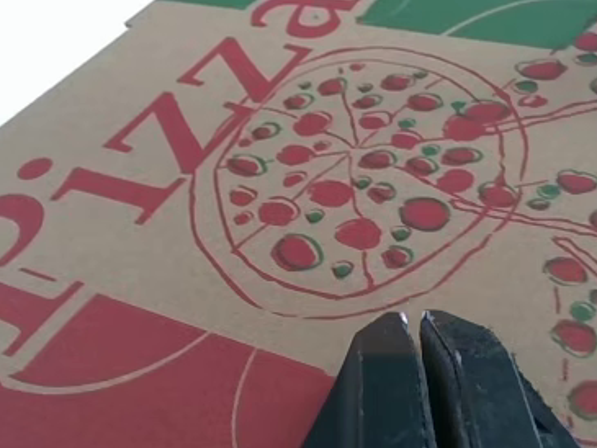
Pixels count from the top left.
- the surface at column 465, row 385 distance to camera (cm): 7
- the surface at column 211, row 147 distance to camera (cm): 17
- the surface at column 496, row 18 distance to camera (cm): 19
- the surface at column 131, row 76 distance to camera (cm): 20
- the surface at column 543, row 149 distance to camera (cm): 14
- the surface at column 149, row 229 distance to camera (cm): 15
